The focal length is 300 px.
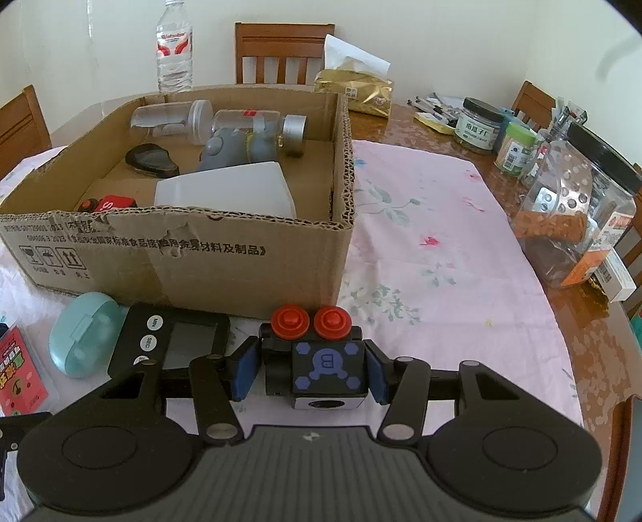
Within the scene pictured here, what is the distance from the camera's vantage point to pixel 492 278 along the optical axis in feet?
0.702

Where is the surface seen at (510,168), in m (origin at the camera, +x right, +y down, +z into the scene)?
(0.299, -0.161, 0.352)

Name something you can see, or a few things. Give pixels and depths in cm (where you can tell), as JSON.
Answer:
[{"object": "water bottle", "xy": [175, 50]}, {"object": "box", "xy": [240, 257], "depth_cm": 13.1}]

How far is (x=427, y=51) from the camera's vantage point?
3.031 feet

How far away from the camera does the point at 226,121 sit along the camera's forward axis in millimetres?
255

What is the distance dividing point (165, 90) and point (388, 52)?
3.277 feet

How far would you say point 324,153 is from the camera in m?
0.299

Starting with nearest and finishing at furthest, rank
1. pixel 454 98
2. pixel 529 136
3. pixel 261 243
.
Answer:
pixel 261 243 → pixel 529 136 → pixel 454 98

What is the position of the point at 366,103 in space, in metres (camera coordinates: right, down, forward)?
(0.090, -0.279, 0.421)

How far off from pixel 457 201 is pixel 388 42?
1090 millimetres

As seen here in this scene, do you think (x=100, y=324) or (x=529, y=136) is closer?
(x=100, y=324)

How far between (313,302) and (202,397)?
0.088 metres

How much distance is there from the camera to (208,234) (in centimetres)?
12.1

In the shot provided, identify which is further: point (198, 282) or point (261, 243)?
point (198, 282)

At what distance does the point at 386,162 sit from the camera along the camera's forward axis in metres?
0.320

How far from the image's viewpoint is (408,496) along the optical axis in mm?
38

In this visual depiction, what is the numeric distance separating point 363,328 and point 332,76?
43.0 centimetres

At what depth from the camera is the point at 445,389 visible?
8.6 centimetres
